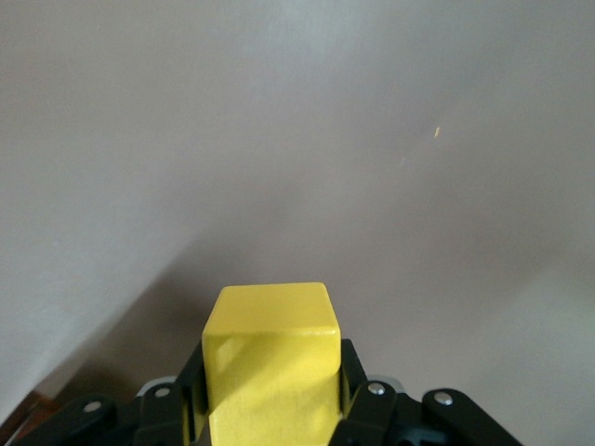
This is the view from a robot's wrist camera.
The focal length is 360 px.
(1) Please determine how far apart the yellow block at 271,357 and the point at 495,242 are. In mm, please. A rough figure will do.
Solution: About 364 millimetres.
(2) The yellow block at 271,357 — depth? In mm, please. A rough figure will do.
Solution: About 128 millimetres.
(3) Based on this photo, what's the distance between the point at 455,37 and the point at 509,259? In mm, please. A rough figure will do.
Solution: About 251 millimetres.
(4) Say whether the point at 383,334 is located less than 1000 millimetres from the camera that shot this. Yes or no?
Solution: Yes.
